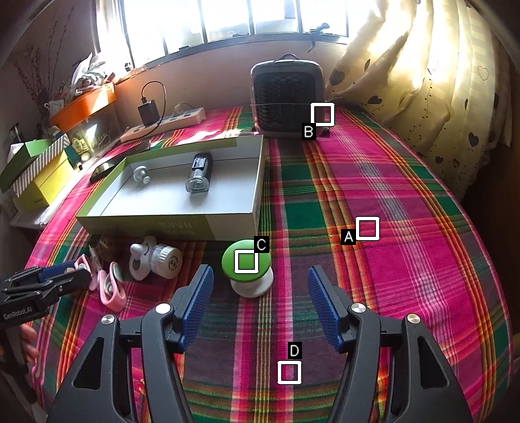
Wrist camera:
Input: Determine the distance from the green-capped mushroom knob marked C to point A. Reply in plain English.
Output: approx 4.8 inches
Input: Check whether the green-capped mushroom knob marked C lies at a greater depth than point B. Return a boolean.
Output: False
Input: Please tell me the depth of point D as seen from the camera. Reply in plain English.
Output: 3.9 inches.
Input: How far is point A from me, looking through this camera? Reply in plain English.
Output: Estimated at 6.8 inches.
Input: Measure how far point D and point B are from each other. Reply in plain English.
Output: My estimate is 12.4 inches.
